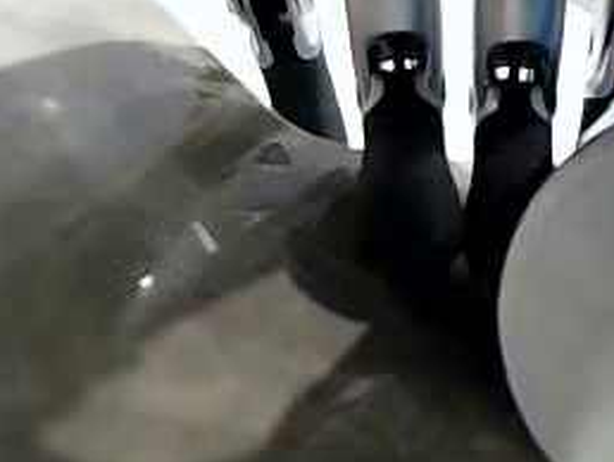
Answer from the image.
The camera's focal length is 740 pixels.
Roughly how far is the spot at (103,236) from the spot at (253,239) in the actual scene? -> 2.4 centimetres.
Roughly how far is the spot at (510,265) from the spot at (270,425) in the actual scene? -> 4.0 centimetres.
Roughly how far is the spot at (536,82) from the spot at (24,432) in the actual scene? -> 9.5 centimetres.
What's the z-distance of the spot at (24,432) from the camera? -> 9.9 centimetres.
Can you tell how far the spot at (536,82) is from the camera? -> 13.0 centimetres.
